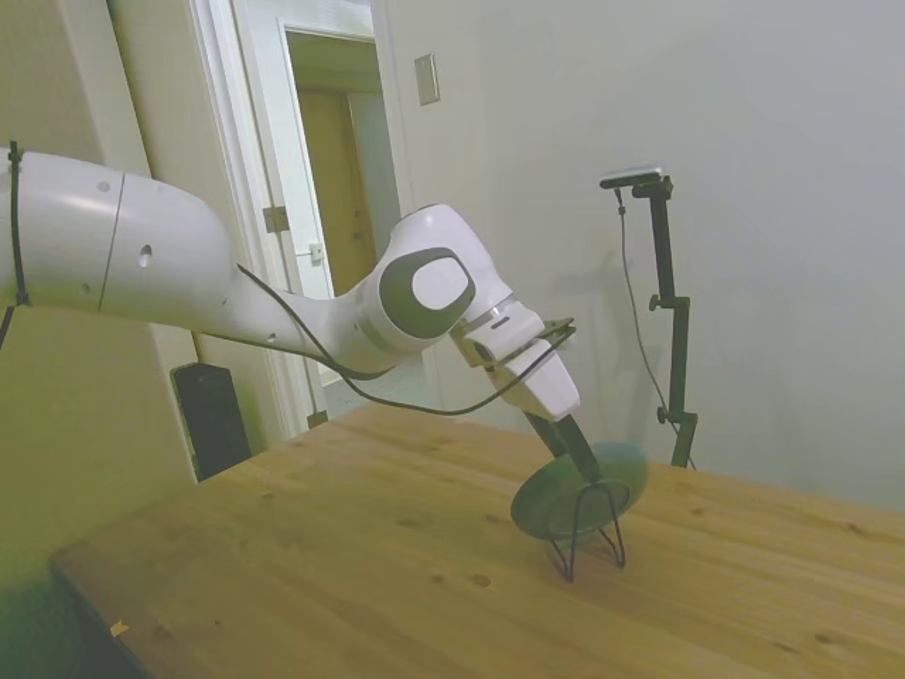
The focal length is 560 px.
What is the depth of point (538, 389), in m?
0.54
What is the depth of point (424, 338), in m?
0.53
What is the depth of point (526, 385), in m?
0.54
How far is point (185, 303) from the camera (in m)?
0.42
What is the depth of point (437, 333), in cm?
53.4
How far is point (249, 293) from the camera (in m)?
0.53
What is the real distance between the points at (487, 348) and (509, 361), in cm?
2.6
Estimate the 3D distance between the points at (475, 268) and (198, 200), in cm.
27.3
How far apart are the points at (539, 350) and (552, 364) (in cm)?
1.9
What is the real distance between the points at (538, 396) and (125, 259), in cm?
36.3
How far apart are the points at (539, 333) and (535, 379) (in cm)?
4.8
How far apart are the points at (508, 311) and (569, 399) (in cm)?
11.5
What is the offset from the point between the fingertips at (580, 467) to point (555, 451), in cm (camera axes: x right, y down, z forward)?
-2.4, -1.2, 3.3
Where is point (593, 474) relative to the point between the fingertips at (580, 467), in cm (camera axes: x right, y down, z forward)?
0.4, -0.2, -4.4
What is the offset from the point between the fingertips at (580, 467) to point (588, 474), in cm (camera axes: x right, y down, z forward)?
-0.1, -0.3, -4.5
